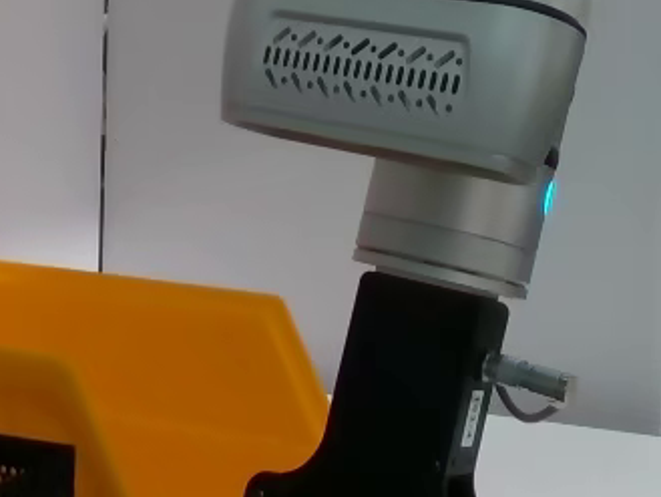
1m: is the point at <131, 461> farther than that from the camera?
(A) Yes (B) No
B

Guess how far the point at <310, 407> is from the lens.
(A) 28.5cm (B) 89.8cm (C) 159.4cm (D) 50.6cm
D

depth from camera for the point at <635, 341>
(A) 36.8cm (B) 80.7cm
B

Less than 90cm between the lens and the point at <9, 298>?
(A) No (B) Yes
B

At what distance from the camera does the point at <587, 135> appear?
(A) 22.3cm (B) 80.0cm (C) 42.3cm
B

